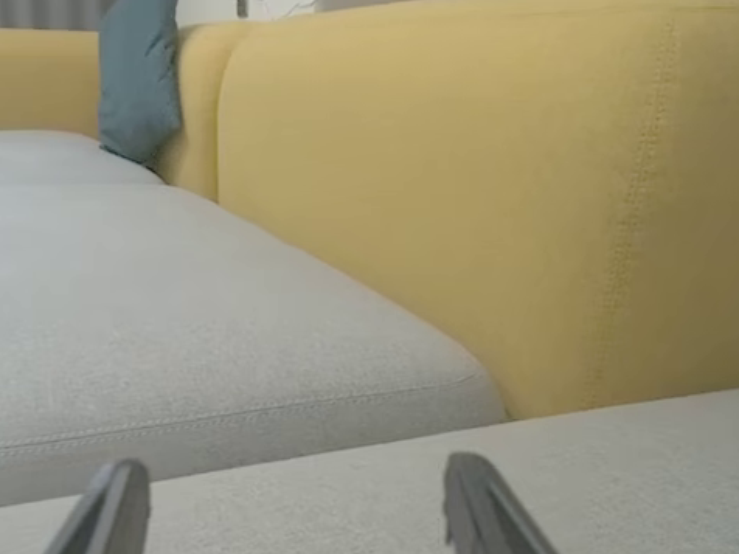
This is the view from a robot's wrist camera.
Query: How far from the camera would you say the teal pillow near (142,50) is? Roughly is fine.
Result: 180cm
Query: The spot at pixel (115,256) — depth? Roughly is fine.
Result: 91cm
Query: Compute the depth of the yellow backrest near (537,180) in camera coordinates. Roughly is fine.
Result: 75cm
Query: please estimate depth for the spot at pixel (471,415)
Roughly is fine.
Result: 70cm
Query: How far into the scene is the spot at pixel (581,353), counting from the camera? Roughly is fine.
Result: 72cm
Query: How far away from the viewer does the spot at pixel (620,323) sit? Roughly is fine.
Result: 70cm
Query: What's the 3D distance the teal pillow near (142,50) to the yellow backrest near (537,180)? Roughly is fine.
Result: 132cm
